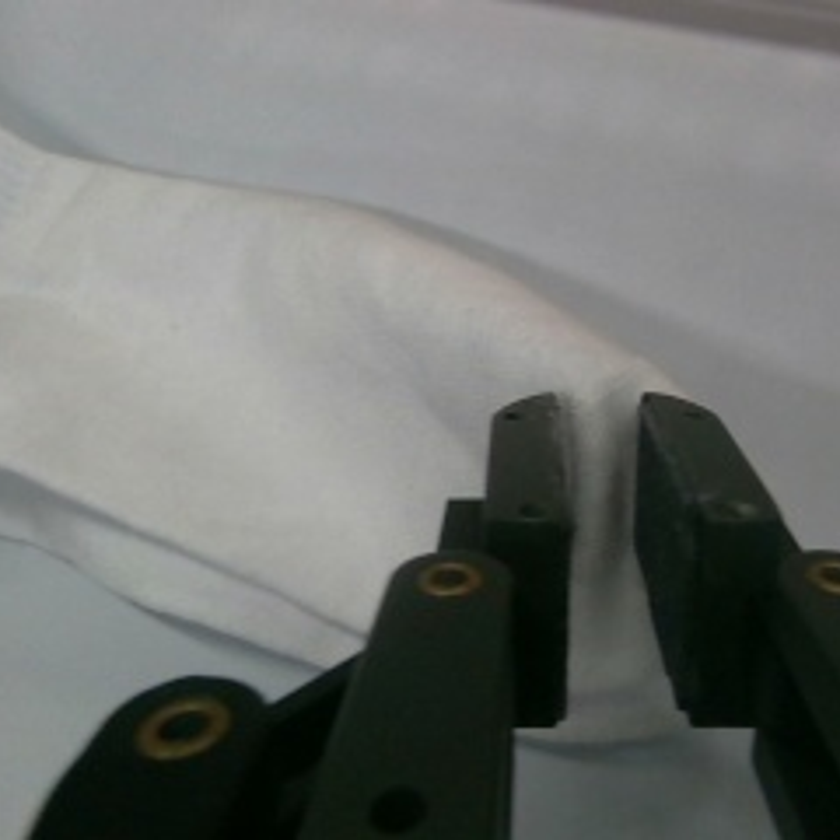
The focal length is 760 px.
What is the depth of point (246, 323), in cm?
15.3
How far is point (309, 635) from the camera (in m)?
0.13
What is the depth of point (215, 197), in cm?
16.5
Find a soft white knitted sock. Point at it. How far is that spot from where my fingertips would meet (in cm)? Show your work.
Where the fingertips would meet: at (597, 477), depth ~ 11.2 cm
Soft white knitted sock: at (180, 372), depth ~ 15.7 cm
Ahead = object depth - fingertip depth = 15.7 - 11.2 = 4.5 cm
Right of the fingertips ~ -8.2 cm
Down from the fingertips ~ -1.8 cm
Straight-line distance = sqrt(ahead**2 + right**2 + down**2) = sqrt(4.5**2 + (-8.2)**2 + (-1.8)**2) = 9.5 cm
